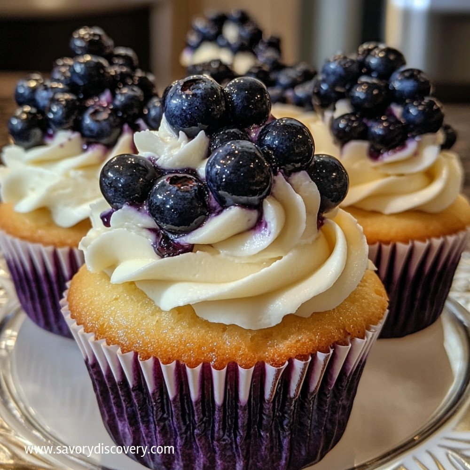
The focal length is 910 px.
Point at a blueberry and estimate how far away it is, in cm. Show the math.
Pixel: (238, 174)
Opposite edges: (216, 149), (262, 200)
Apparent span = √((262 − 216)² + (200 − 149)²) = 69 px
Real span ≈ 1.4 cm
Distance from the camera = focal length × real span ÷ apparent span = 910 × 1.4 ÷ 69 = 18.5 cm
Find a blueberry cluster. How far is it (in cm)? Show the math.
Pixel: (225, 163)
Opposite edges: (101, 190), (310, 135)
Apparent span = √((310 − 101)² + (190 − 135)²) = 216 px
Real span ≈ 4.5 cm
Distance from the camera = focal length × real span ÷ apparent span = 910 × 4.5 ÷ 216 = 19.0 cm
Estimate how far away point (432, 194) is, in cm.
25.3
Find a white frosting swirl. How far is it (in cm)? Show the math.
Pixel: (235, 248)
Opposite edges: (91, 230), (366, 267)
Apparent span = √((366 − 91)² + (267 − 230)²) = 277 px
Real span ≈ 5.8 cm
Distance from the camera = focal length × real span ÷ apparent span = 910 × 5.8 ÷ 277 = 19.1 cm
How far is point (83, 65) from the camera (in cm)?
25.1
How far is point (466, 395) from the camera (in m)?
0.227
